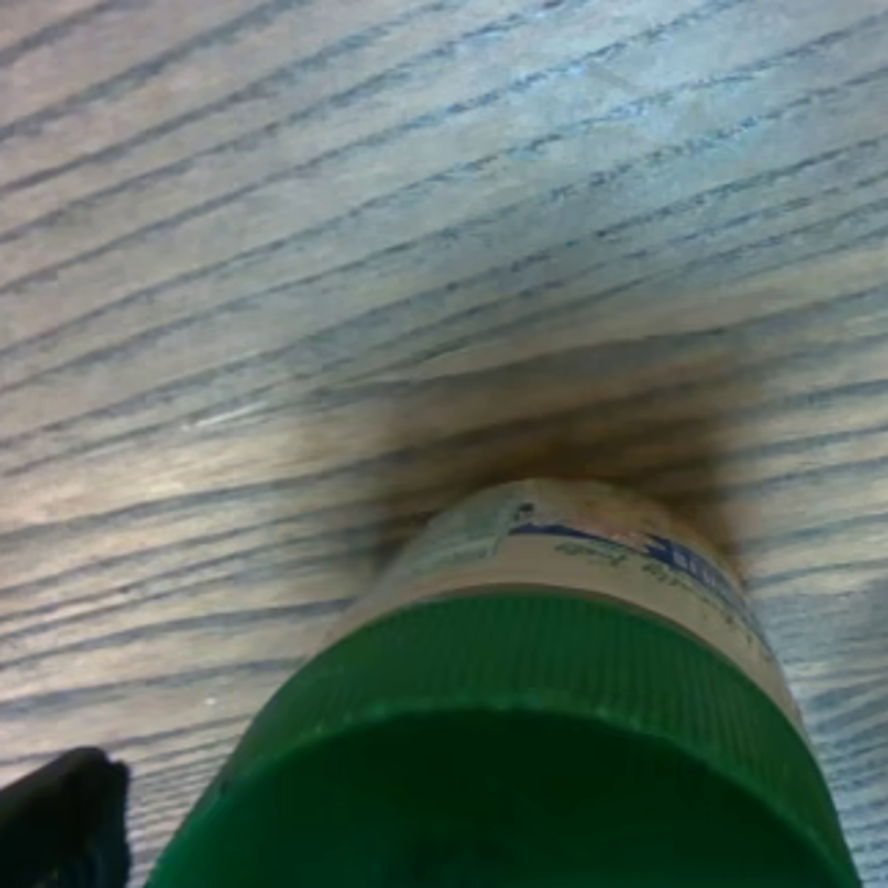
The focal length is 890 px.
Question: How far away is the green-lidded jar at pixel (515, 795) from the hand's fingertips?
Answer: 0.030 m

